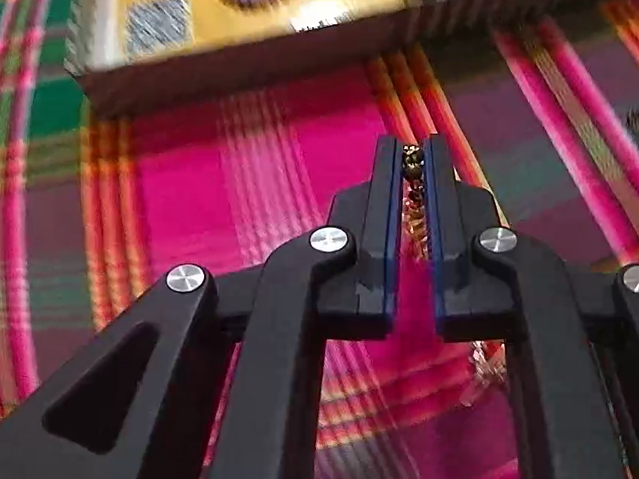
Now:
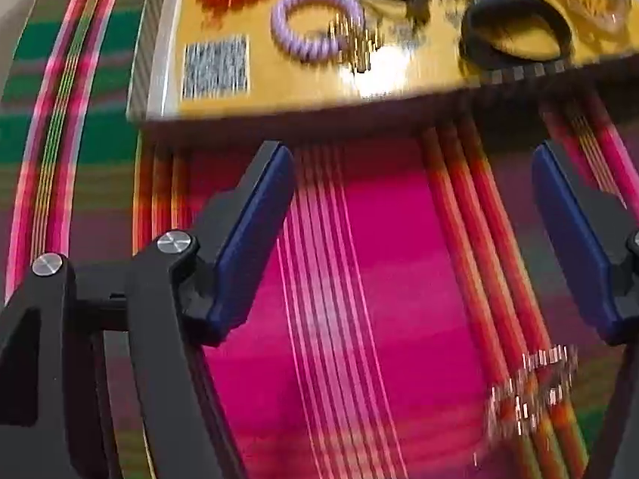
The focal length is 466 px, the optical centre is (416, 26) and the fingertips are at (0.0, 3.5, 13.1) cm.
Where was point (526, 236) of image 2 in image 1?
[489, 157]
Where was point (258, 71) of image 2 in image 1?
[199, 20]
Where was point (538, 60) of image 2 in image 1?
out of view
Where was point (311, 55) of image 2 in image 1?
out of view
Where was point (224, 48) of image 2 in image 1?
[164, 2]
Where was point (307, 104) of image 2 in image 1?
[246, 37]
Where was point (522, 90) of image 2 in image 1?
[467, 10]
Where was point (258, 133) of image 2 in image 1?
[200, 76]
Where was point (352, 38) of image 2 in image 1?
out of view
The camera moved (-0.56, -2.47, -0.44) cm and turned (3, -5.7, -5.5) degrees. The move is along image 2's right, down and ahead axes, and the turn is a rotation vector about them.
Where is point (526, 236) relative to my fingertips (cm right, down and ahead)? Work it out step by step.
Same point in image 1: (489, 157)
Lens distortion: too large to triangulate
Depth ≈ 19.0 cm
Right of the camera ≈ 5.0 cm
Down from the camera ≈ 9.4 cm
From the fingertips = (right, down, depth) - fingertips = (5.0, 9.4, 19.0) - (0.0, 3.5, 13.1) = (5.0, 5.9, 5.9) cm
Between the fingers? no
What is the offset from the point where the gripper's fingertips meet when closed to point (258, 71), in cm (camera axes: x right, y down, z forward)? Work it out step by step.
Same point in image 1: (199, 20)
Lens distortion: too large to triangulate
Depth ≈ 23.6 cm
Right of the camera ≈ -8.4 cm
Down from the camera ≈ 2.4 cm
From the fingertips = (right, down, depth) - fingertips = (-8.4, 2.4, 23.6) - (0.0, 3.5, 13.1) = (-8.4, -1.1, 10.5) cm
Between the fingers? no
